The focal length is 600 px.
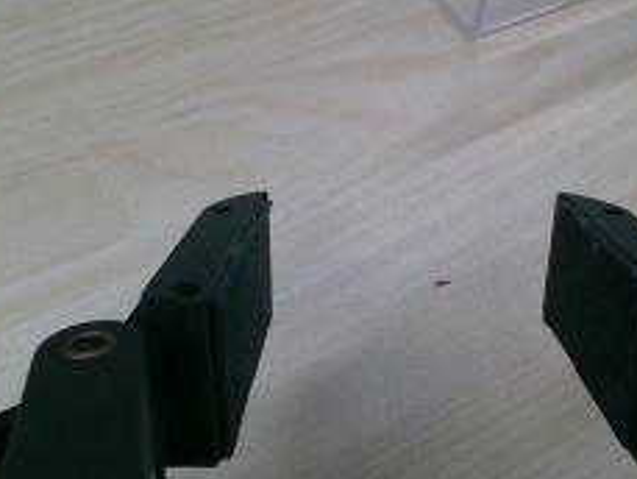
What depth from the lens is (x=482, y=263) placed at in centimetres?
13.6

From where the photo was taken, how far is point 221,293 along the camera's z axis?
0.248 ft

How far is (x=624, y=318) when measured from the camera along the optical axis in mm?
78

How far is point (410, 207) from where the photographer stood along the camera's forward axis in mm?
145

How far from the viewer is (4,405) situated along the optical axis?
125 mm

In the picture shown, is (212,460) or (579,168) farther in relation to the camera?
(579,168)

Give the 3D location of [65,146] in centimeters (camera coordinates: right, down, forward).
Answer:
(-6.3, -2.4, 15.8)

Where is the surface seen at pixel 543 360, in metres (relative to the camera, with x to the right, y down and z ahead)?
(0.048, 0.026, 0.124)

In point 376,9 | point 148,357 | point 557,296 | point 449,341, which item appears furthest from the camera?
point 376,9

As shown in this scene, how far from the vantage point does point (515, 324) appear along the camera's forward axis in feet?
0.420

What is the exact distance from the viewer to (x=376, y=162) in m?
0.152

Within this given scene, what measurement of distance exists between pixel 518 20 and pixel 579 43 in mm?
19

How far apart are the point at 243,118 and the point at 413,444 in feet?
0.303

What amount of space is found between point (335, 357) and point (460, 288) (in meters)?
0.032

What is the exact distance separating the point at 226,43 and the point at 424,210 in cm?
7.8

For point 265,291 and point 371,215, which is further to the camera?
point 371,215

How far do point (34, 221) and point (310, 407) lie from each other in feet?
0.259

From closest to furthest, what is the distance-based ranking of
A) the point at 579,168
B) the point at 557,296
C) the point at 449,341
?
the point at 557,296 → the point at 449,341 → the point at 579,168

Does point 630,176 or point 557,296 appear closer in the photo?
point 557,296

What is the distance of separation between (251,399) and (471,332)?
4.8 centimetres

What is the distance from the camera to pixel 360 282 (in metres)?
0.135

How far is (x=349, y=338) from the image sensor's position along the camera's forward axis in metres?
0.128

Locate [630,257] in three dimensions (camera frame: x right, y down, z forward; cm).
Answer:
(4.2, 0.2, 7.8)
